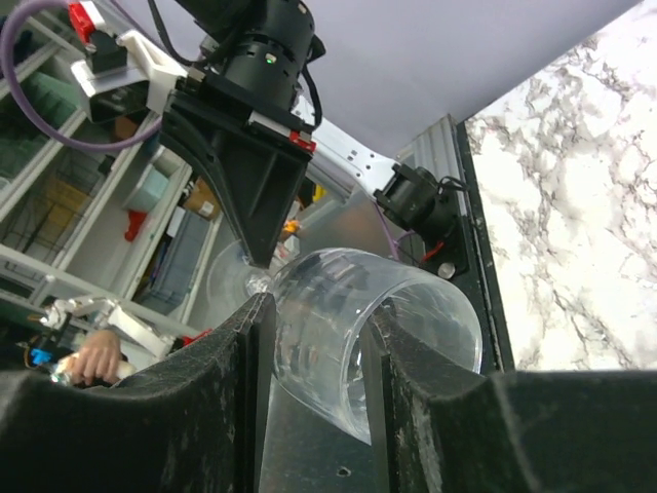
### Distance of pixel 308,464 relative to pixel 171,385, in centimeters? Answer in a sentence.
The distance from pixel 171,385 to pixel 308,464 is 67.2cm.

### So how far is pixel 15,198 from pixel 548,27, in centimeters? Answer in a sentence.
Pixel 548,27 lies at a distance from pixel 15,198 of about 211.7cm.

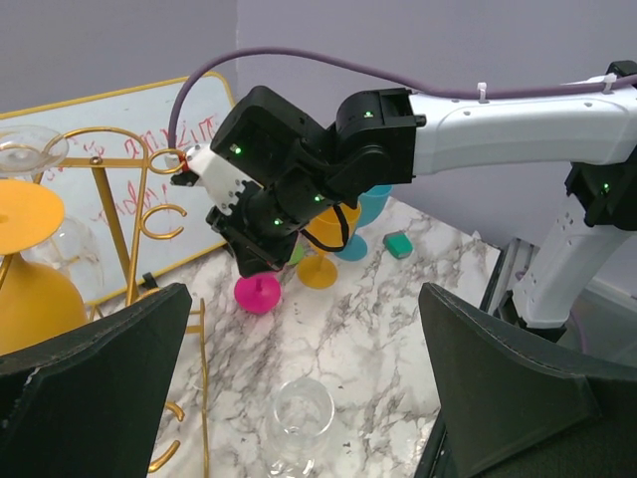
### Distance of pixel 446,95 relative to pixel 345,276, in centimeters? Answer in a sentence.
The distance from pixel 345,276 to pixel 446,95 is 43.5cm.

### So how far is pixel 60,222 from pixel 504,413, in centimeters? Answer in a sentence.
Pixel 504,413 lies at a distance from pixel 60,222 of about 29.6cm.

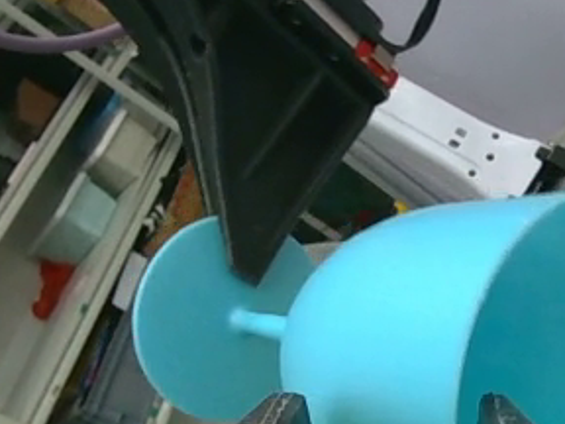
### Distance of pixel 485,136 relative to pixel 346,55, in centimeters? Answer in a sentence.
The distance from pixel 346,55 to pixel 485,136 is 32.8cm.

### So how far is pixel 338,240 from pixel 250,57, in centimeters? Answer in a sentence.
Pixel 250,57 lies at a distance from pixel 338,240 of about 271.8cm.

